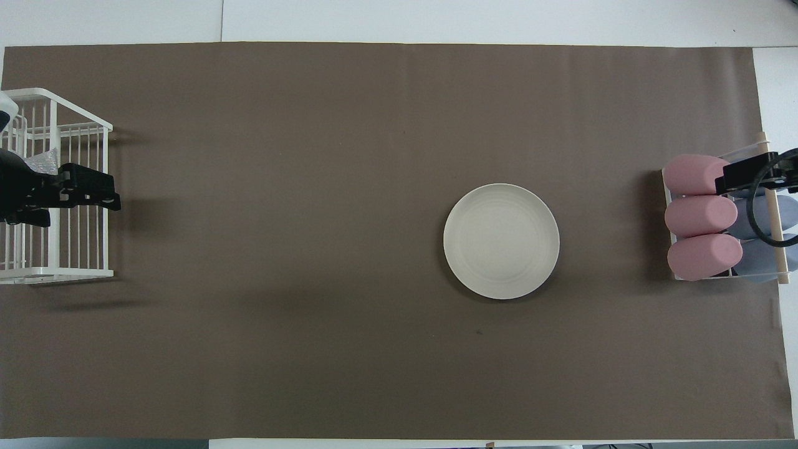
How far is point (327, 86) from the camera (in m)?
0.890
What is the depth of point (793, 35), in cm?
89.4
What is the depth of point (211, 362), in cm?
81.7
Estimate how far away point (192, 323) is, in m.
0.832
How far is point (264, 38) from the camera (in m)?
0.896
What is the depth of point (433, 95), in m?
0.888
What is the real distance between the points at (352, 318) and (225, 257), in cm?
27.8
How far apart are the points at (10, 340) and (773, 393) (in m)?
1.479
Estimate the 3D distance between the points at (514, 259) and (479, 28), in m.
0.495
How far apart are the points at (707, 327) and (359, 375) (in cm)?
68.6
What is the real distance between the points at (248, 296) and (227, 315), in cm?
5.4
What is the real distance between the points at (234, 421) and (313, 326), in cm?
22.8
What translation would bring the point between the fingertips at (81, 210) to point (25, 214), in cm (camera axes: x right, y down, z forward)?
-4.3, 0.6, -3.1
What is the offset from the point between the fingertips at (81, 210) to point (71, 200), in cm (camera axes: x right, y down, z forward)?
3.8, -0.9, -6.6
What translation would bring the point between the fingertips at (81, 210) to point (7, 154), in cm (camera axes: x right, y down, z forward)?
2.2, -4.9, -12.4
